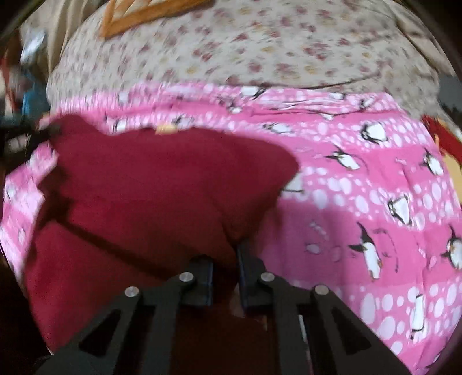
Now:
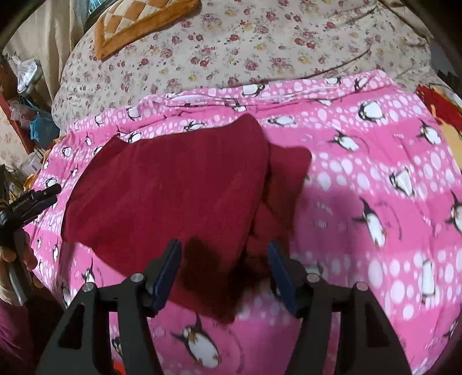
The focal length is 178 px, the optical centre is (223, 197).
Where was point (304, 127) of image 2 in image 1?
[301, 138]
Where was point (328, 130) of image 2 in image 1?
[326, 145]
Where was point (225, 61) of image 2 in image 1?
[229, 58]
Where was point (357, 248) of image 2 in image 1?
[352, 279]
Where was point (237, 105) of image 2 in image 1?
[232, 105]
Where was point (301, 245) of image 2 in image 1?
[288, 267]
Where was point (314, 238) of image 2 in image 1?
[305, 263]
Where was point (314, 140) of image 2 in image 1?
[311, 153]
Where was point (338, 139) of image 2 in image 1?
[338, 156]
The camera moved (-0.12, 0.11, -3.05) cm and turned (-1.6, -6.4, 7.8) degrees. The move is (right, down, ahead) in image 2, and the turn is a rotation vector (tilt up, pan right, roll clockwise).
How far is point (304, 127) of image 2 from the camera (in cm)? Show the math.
In image 1: (301, 138)
Lens distortion: too large to triangulate
Depth ≈ 26.0 cm
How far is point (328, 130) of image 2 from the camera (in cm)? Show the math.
In image 1: (326, 145)
Lens distortion: too large to triangulate
Depth ≈ 23.9 cm
